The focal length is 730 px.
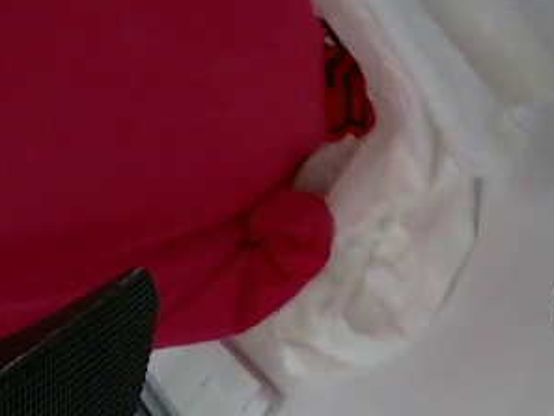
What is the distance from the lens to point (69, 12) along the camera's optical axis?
0.369 meters

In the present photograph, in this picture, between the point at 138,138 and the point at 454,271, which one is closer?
the point at 138,138

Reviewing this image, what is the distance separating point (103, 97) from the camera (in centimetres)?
40.2

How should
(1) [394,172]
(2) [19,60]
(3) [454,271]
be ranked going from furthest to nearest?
1. (1) [394,172]
2. (3) [454,271]
3. (2) [19,60]

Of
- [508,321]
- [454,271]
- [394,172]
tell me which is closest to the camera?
[508,321]

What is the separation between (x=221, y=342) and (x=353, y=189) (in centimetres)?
20.0

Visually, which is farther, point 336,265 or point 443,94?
point 336,265

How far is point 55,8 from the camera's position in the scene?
0.364 meters

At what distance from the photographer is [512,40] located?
17.94 inches

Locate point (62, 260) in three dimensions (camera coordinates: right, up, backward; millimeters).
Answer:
(-122, -30, -437)

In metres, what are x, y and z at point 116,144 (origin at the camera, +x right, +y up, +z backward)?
(-0.089, 0.036, -0.421)

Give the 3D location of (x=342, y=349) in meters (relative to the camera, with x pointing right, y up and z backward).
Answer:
(0.058, -0.124, -0.642)

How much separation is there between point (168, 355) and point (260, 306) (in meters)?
0.270

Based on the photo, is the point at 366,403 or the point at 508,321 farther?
the point at 366,403

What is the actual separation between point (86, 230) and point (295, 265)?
0.175m

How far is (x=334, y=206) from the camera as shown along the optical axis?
0.669 metres

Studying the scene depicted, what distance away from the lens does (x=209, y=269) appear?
0.515m

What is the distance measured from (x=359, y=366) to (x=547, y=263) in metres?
0.184

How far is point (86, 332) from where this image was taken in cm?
11.6

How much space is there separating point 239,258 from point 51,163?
0.176 m

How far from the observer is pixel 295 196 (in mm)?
566

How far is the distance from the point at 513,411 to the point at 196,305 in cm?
24.8

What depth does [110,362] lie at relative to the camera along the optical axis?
126mm
